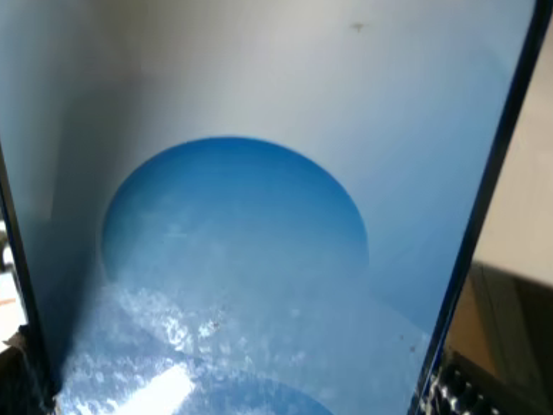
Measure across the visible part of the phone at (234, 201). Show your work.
Physical size ≈ 7.5 cm
Edge pixels: (3, 201), (488, 201)
Apparent size = 488 - 3 = 485 px
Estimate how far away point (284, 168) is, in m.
0.068
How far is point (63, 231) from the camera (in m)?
0.077
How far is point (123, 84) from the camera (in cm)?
6.4
